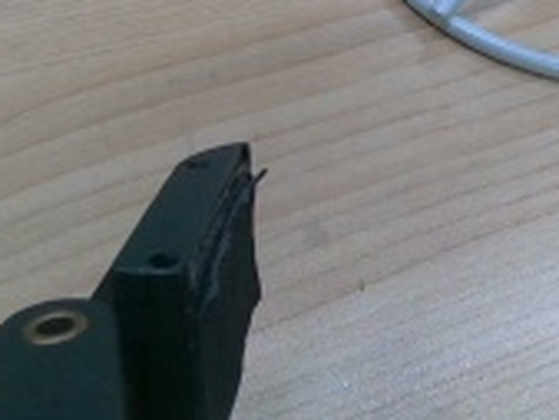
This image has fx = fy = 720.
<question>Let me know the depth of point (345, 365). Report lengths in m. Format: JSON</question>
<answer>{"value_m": 0.146}</answer>
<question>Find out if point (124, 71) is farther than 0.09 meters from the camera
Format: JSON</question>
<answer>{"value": true}</answer>
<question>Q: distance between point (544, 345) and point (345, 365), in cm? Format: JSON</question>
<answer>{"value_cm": 4.1}</answer>
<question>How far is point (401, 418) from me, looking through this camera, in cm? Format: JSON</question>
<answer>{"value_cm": 14.0}</answer>
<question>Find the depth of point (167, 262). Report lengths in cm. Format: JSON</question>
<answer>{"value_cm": 7.5}</answer>
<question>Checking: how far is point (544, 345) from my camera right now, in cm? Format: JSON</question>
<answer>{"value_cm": 14.6}</answer>
